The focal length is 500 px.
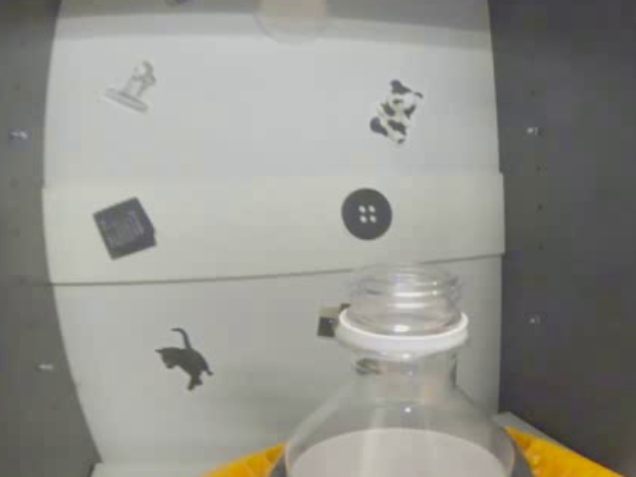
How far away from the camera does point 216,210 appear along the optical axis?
37.4 cm

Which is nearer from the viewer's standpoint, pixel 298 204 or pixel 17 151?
pixel 17 151

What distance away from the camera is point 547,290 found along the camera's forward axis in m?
0.359

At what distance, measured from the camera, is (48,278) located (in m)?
0.336

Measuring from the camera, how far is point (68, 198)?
0.347 metres

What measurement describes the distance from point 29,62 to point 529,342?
1.544 ft

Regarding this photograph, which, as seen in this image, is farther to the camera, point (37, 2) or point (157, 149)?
point (157, 149)

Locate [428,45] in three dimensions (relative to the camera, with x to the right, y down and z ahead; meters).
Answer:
(0.096, -0.198, 0.401)

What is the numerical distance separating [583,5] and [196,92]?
0.303 metres

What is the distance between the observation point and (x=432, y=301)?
0.112m

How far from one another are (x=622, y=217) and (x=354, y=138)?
0.222 meters

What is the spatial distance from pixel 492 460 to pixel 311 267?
29.3cm

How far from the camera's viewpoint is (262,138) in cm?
37.8

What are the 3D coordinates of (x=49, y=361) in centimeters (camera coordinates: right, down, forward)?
(-19.8, 10.3, 30.9)

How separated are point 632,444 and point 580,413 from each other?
0.199ft

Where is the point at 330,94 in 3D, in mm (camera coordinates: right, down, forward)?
(8, -134, 386)

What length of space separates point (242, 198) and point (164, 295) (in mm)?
106

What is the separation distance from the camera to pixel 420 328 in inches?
4.30

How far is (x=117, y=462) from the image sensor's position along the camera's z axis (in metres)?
0.366

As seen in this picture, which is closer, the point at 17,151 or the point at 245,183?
the point at 17,151

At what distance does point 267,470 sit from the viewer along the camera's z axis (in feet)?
0.433
